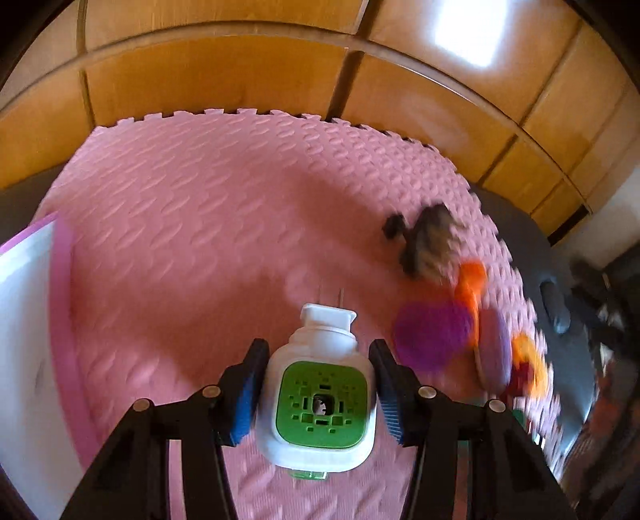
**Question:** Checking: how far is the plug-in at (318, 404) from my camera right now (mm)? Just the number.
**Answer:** 89

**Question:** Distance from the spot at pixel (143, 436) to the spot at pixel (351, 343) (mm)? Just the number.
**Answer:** 92

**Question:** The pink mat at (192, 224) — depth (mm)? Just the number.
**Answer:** 164

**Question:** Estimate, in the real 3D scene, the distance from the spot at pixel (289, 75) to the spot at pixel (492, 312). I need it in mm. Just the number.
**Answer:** 354

